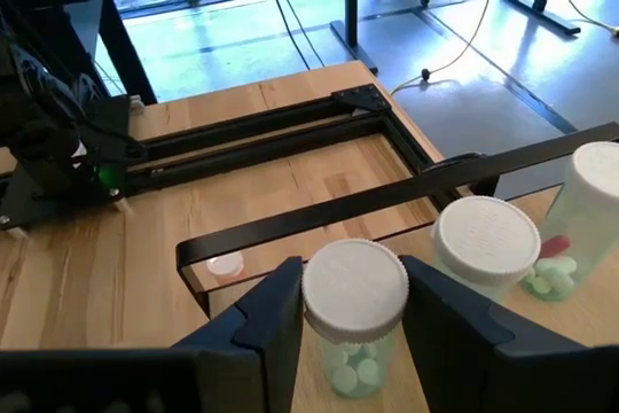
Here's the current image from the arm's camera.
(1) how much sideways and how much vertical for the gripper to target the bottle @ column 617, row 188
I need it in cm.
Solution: 7.5 right, 2.3 up
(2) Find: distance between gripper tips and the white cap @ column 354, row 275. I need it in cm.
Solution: 1.6
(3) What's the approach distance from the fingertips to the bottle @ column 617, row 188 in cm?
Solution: 0.5
